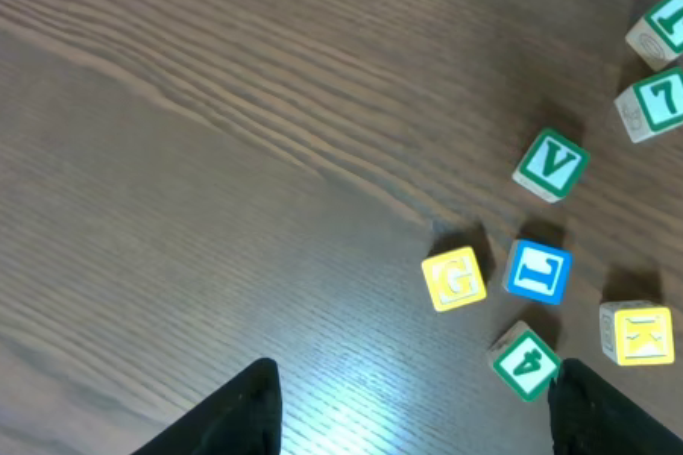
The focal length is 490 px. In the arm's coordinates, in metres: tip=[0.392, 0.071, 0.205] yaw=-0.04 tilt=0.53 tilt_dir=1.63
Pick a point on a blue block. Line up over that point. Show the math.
Blue block: at (538, 269)
Spot straight below the gripper: (429, 299)
Gap right in the picture ≈ 0.060 m
Gap up in the picture ≈ 0.017 m
Picture right, in the arm's axes = (cos(yaw), sin(yaw)) = (cos(-0.04), sin(-0.04)) = (0.999, -0.040)
Picture up, in the arm's axes = (-sin(yaw), cos(yaw)) = (0.040, 0.999)
Move = gap right · picture right + gap up · picture up = 0.060 · (0.999, -0.040) + 0.017 · (0.040, 0.999) = (0.061, 0.015) m
Target = tip + move = (0.392, 0.071) + (0.061, 0.015) = (0.453, 0.086) m
Length of the move = √(0.061² + 0.015²) = 0.063 m
Already lined up (within 0.02 m)? 0.063 ≥ 0.02, so no
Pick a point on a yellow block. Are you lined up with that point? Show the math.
Yellow block: at (450, 269)
Spot straight below the gripper: (429, 299)
Gap right in the picture ≈ 0.011 m
Gap up in the picture ≈ 0.016 m
Picture right, in the arm's axes = (cos(yaw), sin(yaw)) = (cos(-0.04), sin(-0.04)) = (0.999, -0.040)
Picture up, in the arm's axes = (-sin(yaw), cos(yaw)) = (0.040, 0.999)
Move = gap right · picture right + gap up · picture up = 0.011 · (0.999, -0.040) + 0.016 · (0.040, 0.999) = (0.012, 0.016) m
Target = tip + move = (0.392, 0.071) + (0.012, 0.016) = (0.404, 0.087) m
Length of the move = √(0.012² + 0.016²) = 0.02000 m
Lined up (within 0.02 m)? 0.02000 ≥ 0.02, so no
